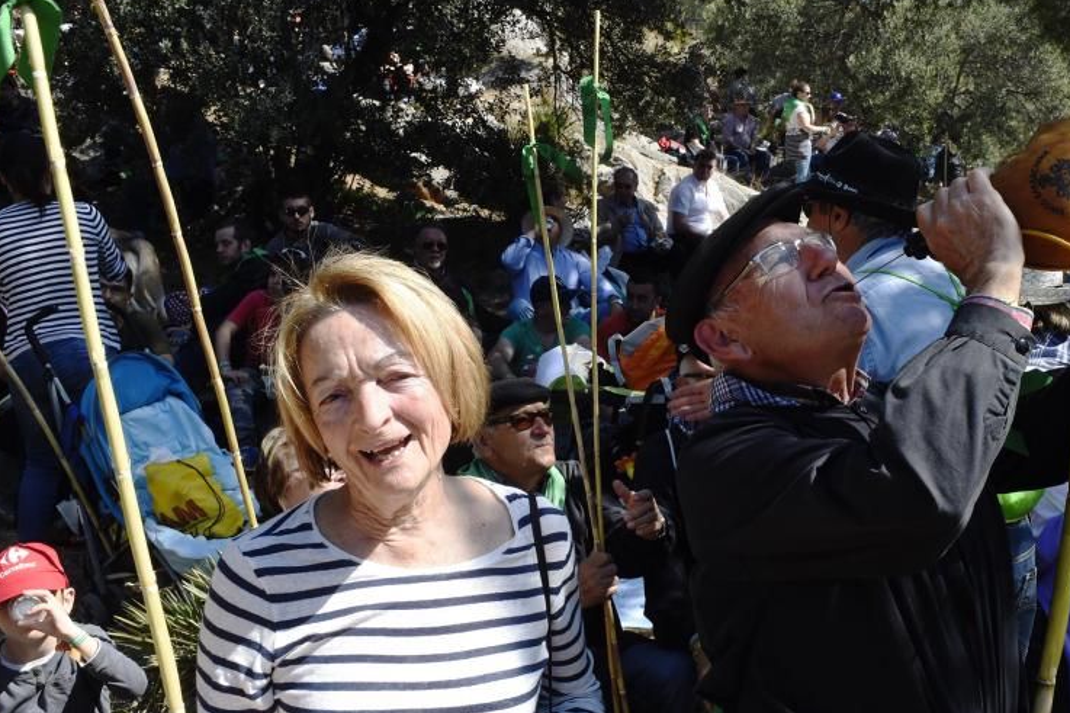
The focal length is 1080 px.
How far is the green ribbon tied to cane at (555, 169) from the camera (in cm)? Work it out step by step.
Endpoints: (535, 141), (535, 221)
True size ~ 25.8 cm
Size in the image = 221 - 141 = 80 px
Depth = focal length * true size / size in the image = 1080 * 25.8 / 80 = 348.3 cm
